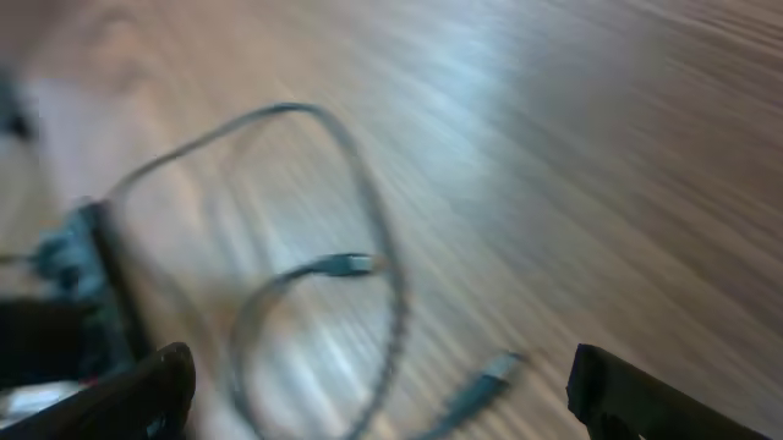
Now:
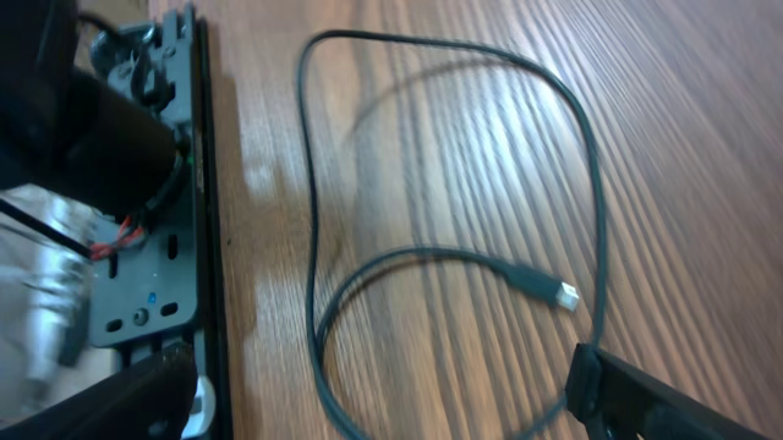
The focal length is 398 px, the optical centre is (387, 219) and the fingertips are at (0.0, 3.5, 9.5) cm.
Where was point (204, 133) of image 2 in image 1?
[116, 285]
